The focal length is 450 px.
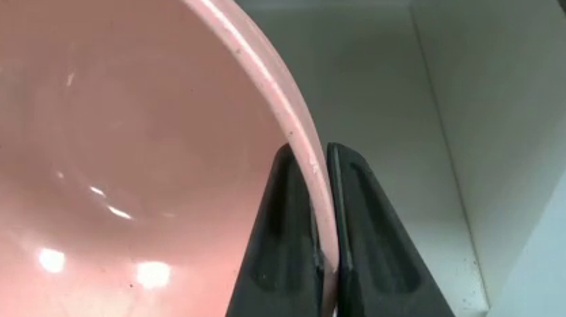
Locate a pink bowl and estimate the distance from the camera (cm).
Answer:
(56, 156), 15.5 cm

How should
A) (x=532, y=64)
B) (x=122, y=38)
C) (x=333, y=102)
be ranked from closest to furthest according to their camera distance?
(x=122, y=38) < (x=532, y=64) < (x=333, y=102)

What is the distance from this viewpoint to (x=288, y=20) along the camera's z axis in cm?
67.9

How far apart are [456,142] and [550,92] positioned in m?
0.18

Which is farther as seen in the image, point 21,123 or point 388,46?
point 388,46

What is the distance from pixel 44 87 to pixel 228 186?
0.07 m

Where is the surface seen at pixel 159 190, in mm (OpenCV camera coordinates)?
(-43, 11, 154)

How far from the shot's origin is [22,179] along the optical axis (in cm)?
15.4

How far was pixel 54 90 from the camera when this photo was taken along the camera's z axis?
145mm

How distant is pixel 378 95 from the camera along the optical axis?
0.58 meters

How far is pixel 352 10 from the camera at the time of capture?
26.65 inches

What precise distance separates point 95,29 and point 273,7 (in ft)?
1.93

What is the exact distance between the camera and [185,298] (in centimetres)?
15.0

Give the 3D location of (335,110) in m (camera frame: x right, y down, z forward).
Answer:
(0.067, -0.059, 0.560)

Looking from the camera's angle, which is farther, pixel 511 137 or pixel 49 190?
pixel 511 137

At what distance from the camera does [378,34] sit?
2.156ft

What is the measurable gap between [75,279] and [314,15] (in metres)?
0.59

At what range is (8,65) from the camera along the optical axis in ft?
0.46
